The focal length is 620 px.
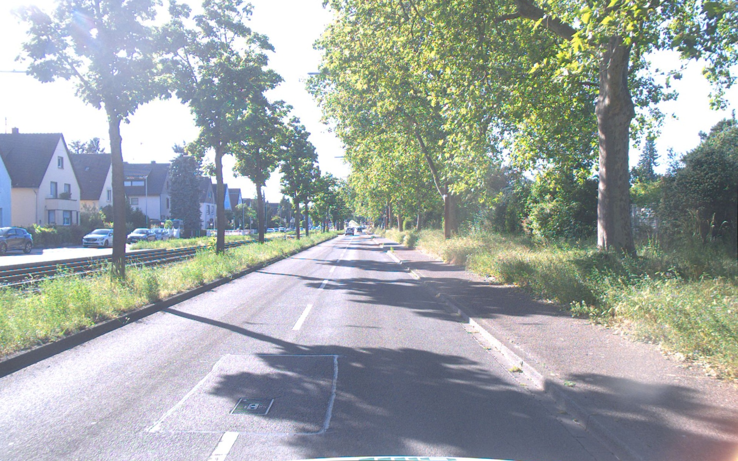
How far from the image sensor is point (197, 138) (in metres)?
21.8

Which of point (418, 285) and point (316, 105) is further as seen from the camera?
point (316, 105)

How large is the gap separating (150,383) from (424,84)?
14258mm

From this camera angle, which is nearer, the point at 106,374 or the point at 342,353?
the point at 106,374

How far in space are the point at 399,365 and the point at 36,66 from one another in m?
9.17

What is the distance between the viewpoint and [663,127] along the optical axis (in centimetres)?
1712

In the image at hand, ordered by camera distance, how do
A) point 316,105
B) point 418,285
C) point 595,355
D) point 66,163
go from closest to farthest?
point 595,355 < point 418,285 < point 316,105 < point 66,163

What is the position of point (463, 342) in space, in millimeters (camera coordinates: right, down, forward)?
(1179, 1467, 8246)

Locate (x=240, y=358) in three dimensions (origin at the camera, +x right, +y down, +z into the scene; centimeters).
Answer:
(-156, 146, 724)

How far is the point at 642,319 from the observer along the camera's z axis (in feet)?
26.0

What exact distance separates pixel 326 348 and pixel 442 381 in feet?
6.70

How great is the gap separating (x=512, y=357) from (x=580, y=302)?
2551mm

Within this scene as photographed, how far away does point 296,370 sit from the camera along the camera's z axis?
6.63 m

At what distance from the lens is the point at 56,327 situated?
811 centimetres

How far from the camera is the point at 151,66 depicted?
11.7m

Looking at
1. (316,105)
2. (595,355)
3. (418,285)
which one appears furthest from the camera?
(316,105)

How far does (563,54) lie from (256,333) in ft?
18.1

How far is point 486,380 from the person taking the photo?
6.37m

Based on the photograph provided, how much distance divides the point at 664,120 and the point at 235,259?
13992 mm

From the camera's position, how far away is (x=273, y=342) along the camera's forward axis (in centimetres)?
811

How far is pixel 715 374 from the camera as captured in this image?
5.89 metres

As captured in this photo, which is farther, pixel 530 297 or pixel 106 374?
pixel 530 297

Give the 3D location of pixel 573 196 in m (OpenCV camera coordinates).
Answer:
(10.05, -1.46, 31.40)
